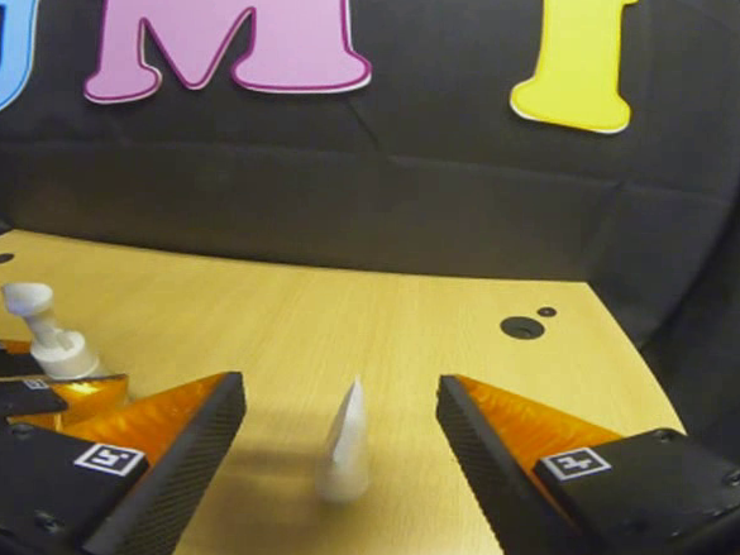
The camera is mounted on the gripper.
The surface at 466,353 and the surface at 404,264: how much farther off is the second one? 15.0 centimetres
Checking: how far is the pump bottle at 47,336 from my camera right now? 19.7 centimetres
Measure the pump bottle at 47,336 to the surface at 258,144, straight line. 34.4 centimetres
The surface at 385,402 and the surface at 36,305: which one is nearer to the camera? The surface at 36,305
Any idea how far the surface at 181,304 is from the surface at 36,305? 23.5 centimetres
